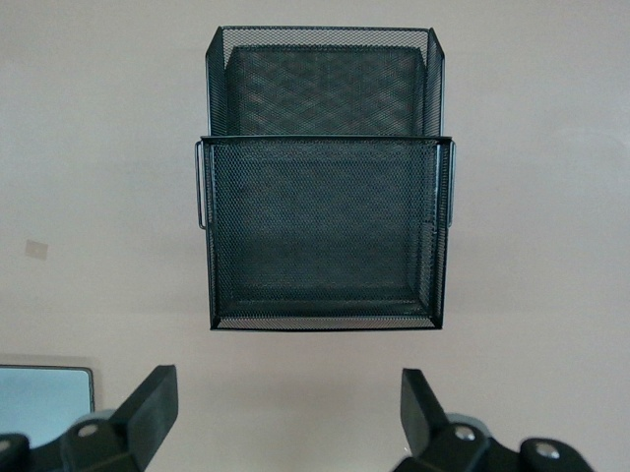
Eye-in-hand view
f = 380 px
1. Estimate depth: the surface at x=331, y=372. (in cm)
56.9
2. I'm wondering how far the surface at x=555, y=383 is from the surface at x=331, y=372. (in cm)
34.5
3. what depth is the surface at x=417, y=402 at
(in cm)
12.2
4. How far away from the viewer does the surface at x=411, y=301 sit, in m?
0.487
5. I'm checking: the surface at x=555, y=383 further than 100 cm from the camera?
No.
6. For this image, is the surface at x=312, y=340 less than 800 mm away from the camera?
Yes.
